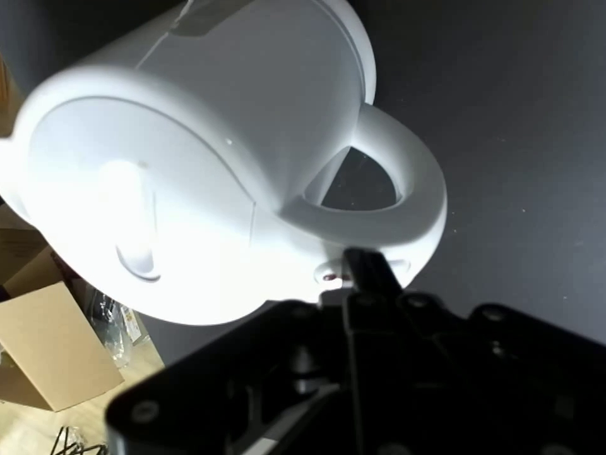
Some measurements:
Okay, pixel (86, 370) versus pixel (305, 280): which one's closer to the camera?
Pixel (305, 280) sits closer.

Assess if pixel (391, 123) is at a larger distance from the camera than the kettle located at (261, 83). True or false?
True.

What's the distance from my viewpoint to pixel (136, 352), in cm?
Approximately 207.4 centimeters.

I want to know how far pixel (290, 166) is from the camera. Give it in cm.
It's 17.4 centimeters away.

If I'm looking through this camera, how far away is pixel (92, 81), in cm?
Close to 15.3 centimeters.

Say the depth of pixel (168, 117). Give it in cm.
Approximately 15.2 centimeters.

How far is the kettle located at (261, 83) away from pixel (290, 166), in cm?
I'd say 3.4 centimeters.

